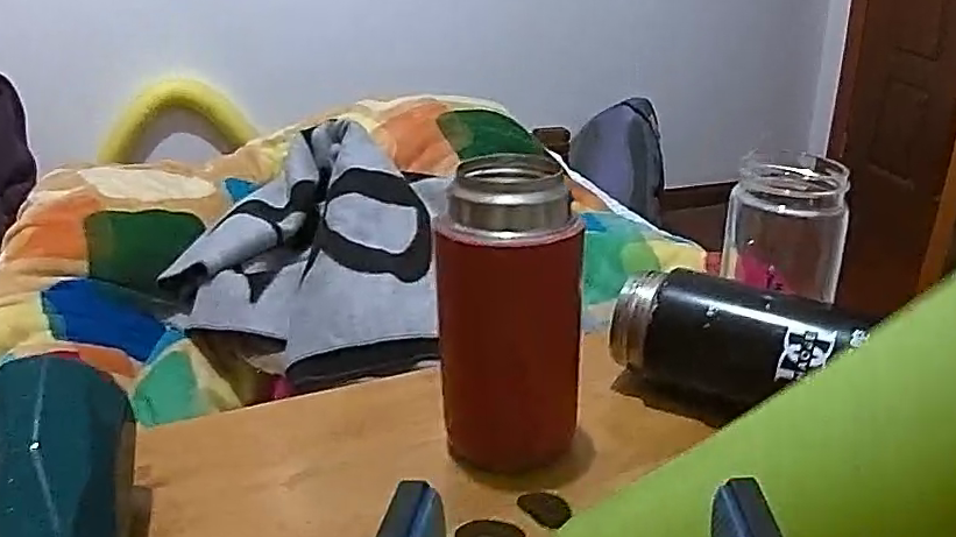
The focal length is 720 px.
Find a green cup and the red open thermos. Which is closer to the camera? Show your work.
Green cup: at (875, 430), depth ≈ 11.6 cm
Red open thermos: at (510, 324), depth ≈ 27.8 cm
Compare the depths: 11.6 < 27.8
Closer to the camera: green cup
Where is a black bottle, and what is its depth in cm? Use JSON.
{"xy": [734, 334], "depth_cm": 33.6}
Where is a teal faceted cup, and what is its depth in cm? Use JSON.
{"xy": [52, 486], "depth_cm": 19.3}
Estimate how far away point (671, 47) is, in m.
2.12
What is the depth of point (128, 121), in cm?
141.1
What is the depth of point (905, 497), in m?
0.11
